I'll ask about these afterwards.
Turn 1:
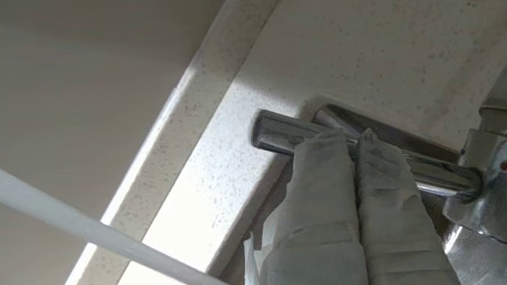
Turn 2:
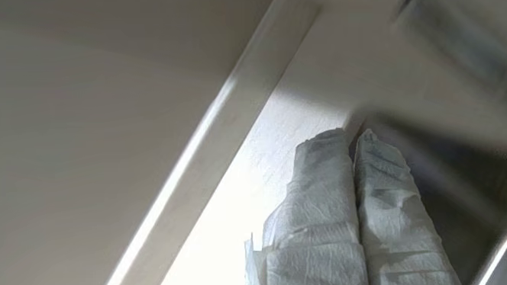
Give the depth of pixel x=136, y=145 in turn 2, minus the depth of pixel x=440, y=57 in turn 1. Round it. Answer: 0.21 m.
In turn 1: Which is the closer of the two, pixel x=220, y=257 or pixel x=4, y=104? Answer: Pixel x=220, y=257.
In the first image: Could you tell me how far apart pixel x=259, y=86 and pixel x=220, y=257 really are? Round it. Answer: Approximately 0.17 m.
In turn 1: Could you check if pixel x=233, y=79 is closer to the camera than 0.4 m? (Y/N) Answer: N.
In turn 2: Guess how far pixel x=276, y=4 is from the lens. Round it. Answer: Approximately 0.53 m.
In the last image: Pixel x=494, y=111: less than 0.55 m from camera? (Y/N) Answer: Y.
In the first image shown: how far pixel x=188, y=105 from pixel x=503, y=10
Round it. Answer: Approximately 0.34 m.
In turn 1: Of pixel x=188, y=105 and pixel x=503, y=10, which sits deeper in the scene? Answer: Pixel x=188, y=105.
